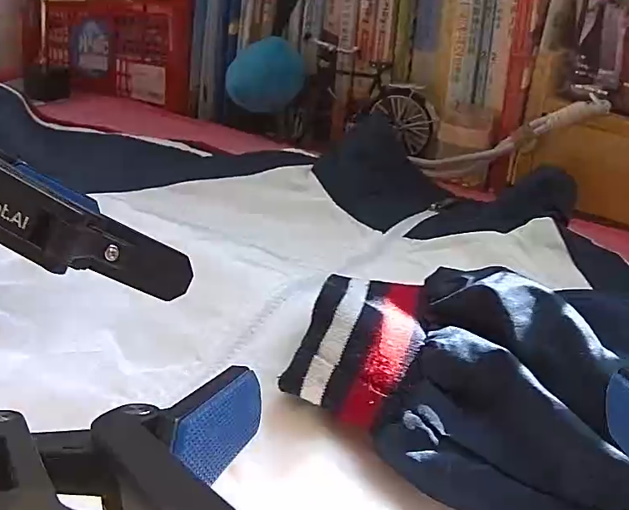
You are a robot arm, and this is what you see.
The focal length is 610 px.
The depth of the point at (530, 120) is 19 in.
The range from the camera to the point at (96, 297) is 12 in.
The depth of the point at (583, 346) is 8 in.
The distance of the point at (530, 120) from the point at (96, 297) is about 14 in.
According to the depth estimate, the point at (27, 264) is 13 in from the camera.
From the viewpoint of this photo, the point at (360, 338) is 10 in away.
